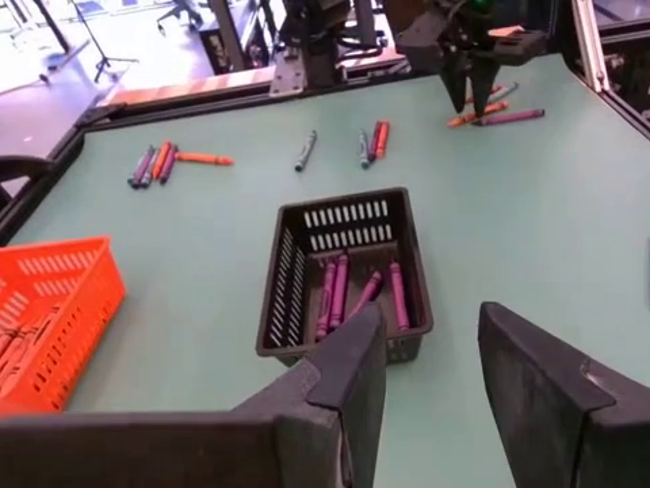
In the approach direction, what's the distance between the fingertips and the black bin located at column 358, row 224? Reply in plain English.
Along the gripper's pointing direction, the black bin located at column 358, row 224 lies ahead of the fingertips by 29cm.

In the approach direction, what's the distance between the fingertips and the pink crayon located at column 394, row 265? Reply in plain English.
Along the gripper's pointing direction, the pink crayon located at column 394, row 265 lies ahead of the fingertips by 26cm.

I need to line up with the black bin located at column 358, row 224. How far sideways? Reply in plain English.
Lining my fingers up with the black bin located at column 358, row 224 takes a sideways move of 4cm left.

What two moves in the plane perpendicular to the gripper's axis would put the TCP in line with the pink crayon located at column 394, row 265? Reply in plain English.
To center the pink crayon located at column 394, row 265 on the tool axis, the gripper moves 1cm left and 9cm down.

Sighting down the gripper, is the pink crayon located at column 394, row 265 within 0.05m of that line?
no

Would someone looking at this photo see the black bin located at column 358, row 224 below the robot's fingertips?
No.

